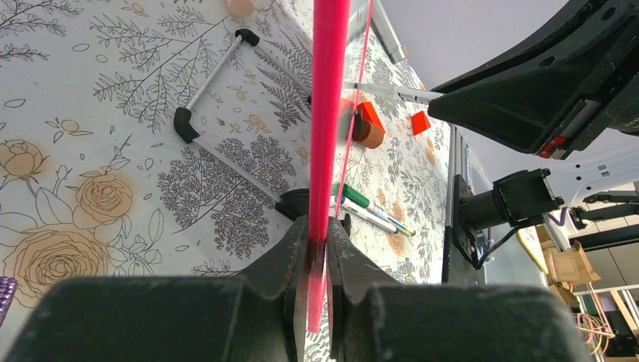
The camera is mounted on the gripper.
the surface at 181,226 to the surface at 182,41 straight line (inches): 6.0
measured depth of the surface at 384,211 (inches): 15.2
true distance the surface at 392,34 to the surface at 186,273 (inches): 23.5
